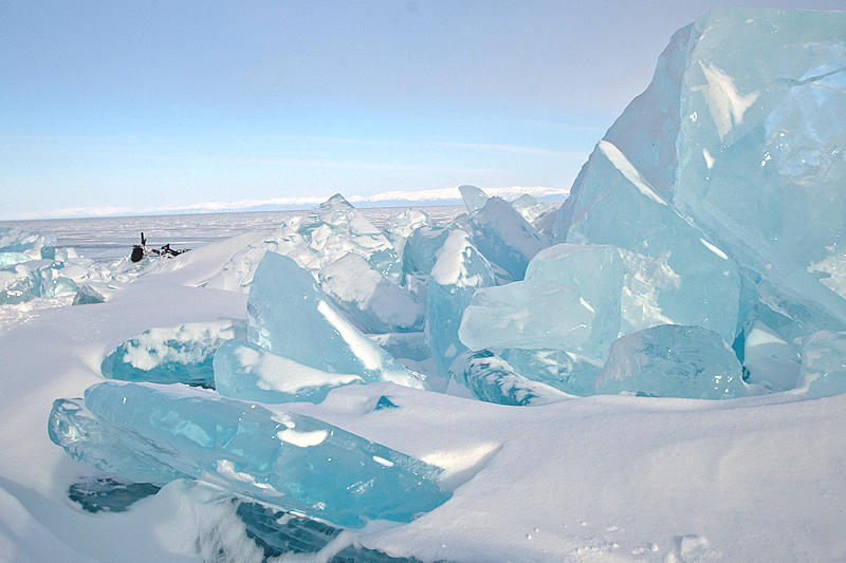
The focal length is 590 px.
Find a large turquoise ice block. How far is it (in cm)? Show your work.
Location: (244, 451)
Edge pixels: (51, 413), (447, 495)
Span in pixels = √((447 - 51)² + (495 - 413)²) = 404 px
Physical span ≈ 150.0 cm
Distance = focal length × physical span / span in pixels = 590 × 150.0 / 404 = 219.1 cm
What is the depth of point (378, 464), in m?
2.22
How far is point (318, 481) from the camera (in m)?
2.16
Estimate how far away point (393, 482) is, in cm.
218.5
